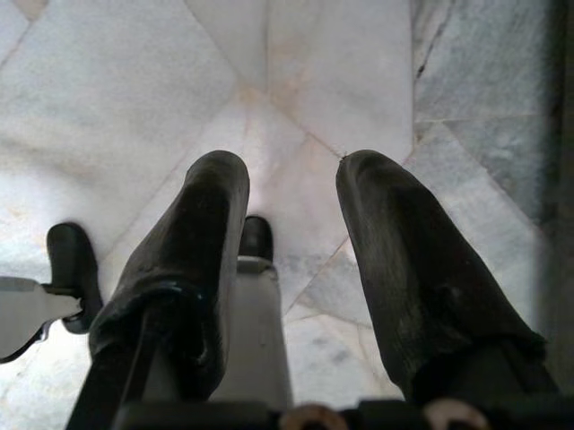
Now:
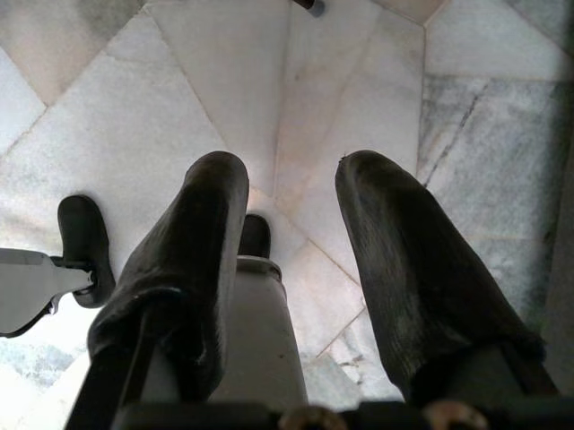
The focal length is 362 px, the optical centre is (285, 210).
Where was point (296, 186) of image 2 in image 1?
[291, 79]
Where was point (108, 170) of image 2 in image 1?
[99, 80]
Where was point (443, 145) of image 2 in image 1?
[437, 24]
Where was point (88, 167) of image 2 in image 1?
[78, 78]
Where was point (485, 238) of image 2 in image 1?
[490, 118]
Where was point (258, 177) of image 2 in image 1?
[252, 73]
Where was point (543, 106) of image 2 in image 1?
out of view
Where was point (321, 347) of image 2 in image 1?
[333, 244]
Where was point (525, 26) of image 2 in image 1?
out of view
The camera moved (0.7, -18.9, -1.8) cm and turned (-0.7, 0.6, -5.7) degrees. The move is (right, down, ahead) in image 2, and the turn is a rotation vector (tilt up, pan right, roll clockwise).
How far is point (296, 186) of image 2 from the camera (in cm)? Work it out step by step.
Same point in image 1: (291, 79)
Lens distortion: small
With the camera's turn undone = (291, 79) rotated by (0.7, -0.6, 5.7) degrees = (300, 75)
Parallax in y = 75 - 186 = -111 px
Pixels from centre = 75 - 210 = -135 px
Depth = (focal length * move down - pixels from centre * move ahead) / parallax = (362 * (-18.9) - (-135) * (-1.8)) / (-111) = (-6841.8 - 243) / (-111) = -7084.8 / (-111) = 63.8 cm
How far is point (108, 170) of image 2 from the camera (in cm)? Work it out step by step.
Same point in image 1: (99, 80)
Lens distortion: small
With the camera's turn undone = (99, 80) rotated by (0.7, -0.6, 5.7) degrees = (108, 56)
Parallax in y = 56 - 170 = -114 px
Pixels from centre = 56 - 210 = -154 px
Depth = (focal length * move down - pixels from centre * move ahead) / parallax = (362 * (-18.9) - (-154) * (-1.8)) / (-114) = (-6841.8 - 277.2) / (-114) = -7119 / (-114) = 62.4 cm
